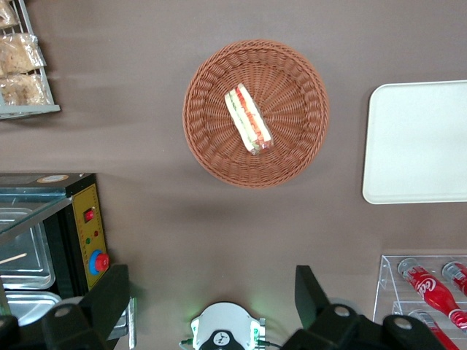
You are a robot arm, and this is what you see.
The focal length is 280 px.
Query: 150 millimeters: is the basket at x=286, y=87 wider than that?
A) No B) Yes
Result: B)
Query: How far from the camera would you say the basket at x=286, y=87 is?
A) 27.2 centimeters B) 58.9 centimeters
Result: B)
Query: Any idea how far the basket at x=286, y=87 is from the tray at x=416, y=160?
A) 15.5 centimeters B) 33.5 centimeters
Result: B)
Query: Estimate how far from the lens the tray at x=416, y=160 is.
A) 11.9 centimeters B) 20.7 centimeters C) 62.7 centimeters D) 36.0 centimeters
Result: C)
